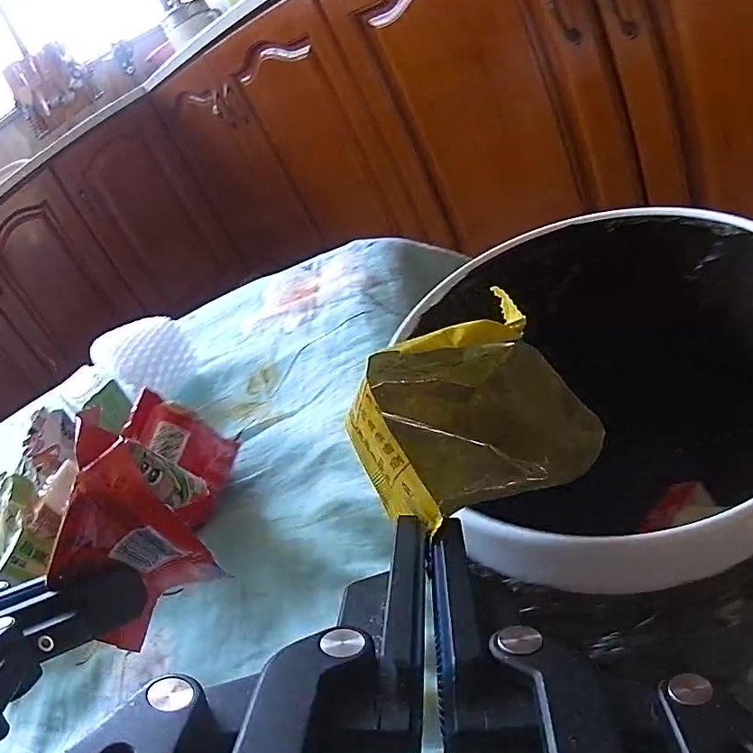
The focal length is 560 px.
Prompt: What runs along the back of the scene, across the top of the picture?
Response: It is a row of brown wooden cabinets.

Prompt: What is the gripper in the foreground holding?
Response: A yellow wrapper

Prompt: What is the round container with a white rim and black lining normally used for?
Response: It is normally used for collecting trash.

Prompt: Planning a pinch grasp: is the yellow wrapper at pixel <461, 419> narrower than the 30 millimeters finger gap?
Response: no

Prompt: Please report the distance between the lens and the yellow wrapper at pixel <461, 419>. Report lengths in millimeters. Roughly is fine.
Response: 129 millimeters

